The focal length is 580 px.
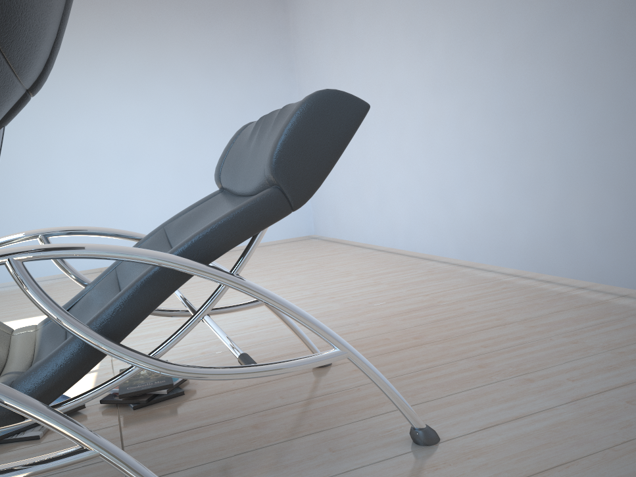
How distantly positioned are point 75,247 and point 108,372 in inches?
57.3

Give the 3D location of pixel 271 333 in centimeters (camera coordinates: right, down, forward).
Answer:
(-22, 46, 283)

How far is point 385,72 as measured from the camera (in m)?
4.59

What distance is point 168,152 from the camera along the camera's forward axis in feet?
19.6

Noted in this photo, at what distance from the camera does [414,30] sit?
4122mm

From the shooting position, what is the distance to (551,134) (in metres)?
3.07

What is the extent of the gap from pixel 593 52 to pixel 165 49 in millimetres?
4373

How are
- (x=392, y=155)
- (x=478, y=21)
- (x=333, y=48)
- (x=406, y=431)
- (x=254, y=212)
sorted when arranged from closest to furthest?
(x=254, y=212) → (x=406, y=431) → (x=478, y=21) → (x=392, y=155) → (x=333, y=48)

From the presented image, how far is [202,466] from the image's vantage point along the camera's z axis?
1.57 m

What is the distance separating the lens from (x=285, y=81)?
6382 millimetres

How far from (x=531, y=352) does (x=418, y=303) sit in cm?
96

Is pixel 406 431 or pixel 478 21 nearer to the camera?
pixel 406 431

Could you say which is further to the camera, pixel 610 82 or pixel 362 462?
pixel 610 82

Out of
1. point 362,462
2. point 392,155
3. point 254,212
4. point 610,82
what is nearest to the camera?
point 254,212

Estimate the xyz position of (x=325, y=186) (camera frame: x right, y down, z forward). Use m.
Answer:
(0.08, -0.54, 6.08)

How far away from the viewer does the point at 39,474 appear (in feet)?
3.37

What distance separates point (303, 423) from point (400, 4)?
3.40 m

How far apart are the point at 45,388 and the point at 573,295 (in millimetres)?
2492

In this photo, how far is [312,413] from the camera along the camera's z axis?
1.84m

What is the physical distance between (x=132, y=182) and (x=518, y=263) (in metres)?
3.96

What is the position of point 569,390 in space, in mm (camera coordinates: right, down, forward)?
(775, 467, 1799)

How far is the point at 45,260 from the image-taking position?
563 cm

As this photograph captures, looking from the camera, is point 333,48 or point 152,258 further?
point 333,48
